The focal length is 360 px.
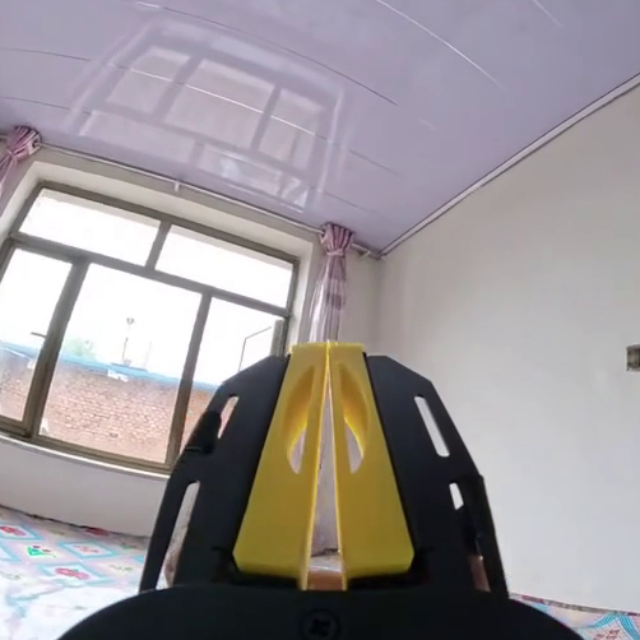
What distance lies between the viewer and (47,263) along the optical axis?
2165 mm

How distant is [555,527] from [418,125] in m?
2.205

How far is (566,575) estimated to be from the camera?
3.439 feet

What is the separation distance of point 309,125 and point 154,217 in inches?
55.39

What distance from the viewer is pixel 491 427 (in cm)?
168.6

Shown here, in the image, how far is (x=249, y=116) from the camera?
1.962 m

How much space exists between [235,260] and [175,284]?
527mm

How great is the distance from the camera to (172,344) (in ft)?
7.863

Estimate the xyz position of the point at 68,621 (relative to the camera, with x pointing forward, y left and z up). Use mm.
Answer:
(636, 748, -839)

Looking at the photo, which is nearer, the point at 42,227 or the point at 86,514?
the point at 86,514

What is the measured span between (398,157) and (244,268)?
1441 mm

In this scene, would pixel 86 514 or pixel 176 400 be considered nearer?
pixel 86 514

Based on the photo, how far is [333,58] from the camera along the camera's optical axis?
61.14 inches

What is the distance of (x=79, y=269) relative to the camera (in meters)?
2.259

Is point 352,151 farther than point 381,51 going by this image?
Yes

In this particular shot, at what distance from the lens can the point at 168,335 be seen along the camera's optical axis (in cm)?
240.0

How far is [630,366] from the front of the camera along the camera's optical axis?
3.743ft

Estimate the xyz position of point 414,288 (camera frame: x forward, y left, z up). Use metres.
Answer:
(2.591, -0.702, 0.240)

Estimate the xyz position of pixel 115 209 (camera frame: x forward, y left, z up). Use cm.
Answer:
(248.0, 159.3, 88.1)

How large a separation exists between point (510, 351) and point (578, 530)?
37.97 inches

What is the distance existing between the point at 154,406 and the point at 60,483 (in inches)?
31.56
